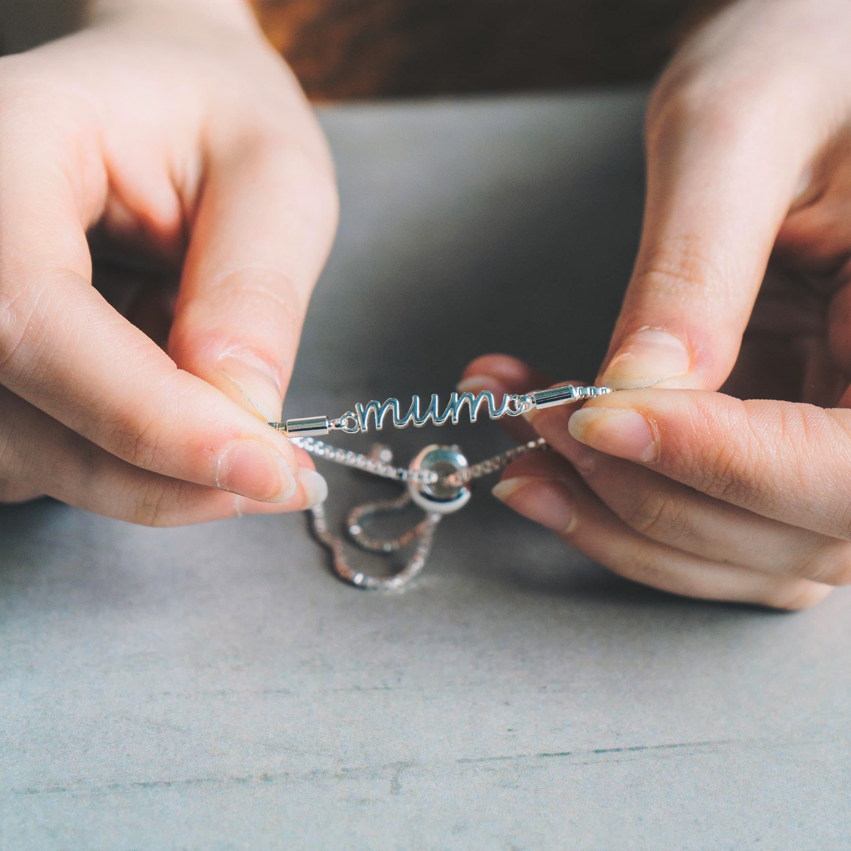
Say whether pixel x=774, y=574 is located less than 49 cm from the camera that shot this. Yes.
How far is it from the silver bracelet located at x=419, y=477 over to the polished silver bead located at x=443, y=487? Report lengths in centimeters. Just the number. 0.5
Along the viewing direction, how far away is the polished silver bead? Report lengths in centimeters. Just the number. 23.3
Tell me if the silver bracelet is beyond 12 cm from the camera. Yes.
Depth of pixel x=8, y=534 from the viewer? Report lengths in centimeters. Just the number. 22.6
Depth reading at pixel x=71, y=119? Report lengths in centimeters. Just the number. 21.1
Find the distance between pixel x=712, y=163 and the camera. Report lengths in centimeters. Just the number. 21.1
